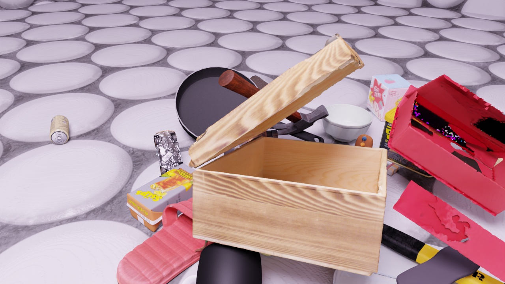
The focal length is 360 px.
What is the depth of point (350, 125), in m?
0.826
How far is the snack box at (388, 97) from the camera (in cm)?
95.6
